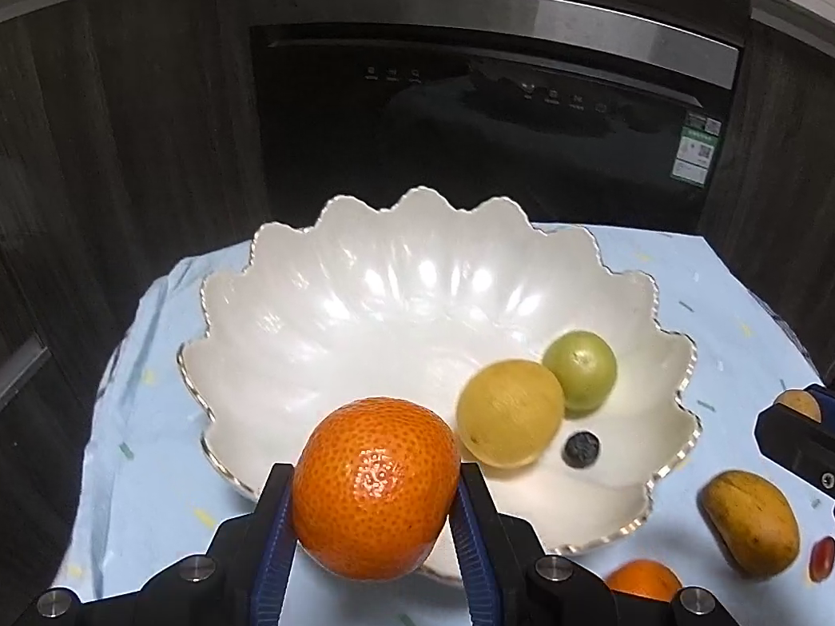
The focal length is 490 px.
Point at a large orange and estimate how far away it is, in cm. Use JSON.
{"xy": [374, 488], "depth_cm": 9.5}
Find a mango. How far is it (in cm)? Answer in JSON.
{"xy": [748, 520], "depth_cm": 19.7}
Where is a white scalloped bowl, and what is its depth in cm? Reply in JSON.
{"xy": [381, 305], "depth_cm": 34.5}
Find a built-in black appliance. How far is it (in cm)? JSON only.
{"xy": [492, 127], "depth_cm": 51.5}
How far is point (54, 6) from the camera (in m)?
0.302
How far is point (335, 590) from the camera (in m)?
0.216
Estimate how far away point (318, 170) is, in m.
0.643
